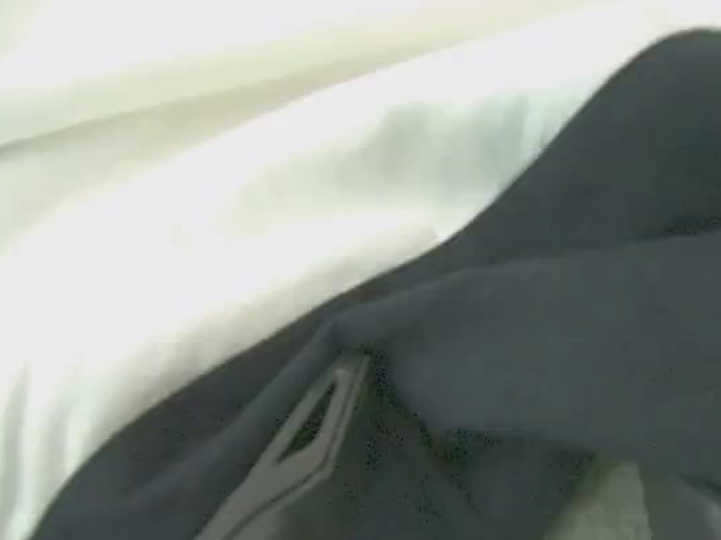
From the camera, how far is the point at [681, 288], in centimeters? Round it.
8 cm.
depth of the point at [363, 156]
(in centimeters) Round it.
11 cm.
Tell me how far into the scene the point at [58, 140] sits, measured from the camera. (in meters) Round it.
0.14 m.
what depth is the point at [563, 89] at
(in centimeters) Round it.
10 cm.
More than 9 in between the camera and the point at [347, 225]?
No.
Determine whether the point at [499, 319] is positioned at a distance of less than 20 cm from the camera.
Yes.
